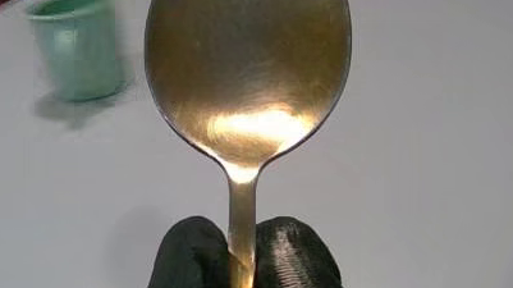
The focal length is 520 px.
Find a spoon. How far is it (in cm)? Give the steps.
Location: (248, 49)
Opposite edges: (145, 46), (320, 126)
Size in pixels = √((320 − 145)² + (126 − 46)²) = 192 px
Actual size ≈ 4.2 cm
Distance from the camera = focal length × actual size / size in pixels = 520 × 4.2 / 192 = 11.4 cm
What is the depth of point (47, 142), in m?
0.416
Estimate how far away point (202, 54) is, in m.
0.113
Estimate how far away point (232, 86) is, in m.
0.112
